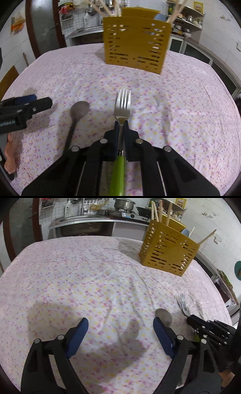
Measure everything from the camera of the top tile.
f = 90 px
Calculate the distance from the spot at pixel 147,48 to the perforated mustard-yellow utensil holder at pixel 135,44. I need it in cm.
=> Roughly 2.9cm.
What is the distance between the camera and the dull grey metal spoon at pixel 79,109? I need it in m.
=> Roughly 0.146m.
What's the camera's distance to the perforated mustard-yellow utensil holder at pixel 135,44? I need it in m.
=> Roughly 0.179m.
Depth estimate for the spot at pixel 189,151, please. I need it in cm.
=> Roughly 9.5cm.
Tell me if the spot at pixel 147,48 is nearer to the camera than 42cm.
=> Yes.
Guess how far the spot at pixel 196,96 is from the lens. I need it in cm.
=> Roughly 16.3cm.
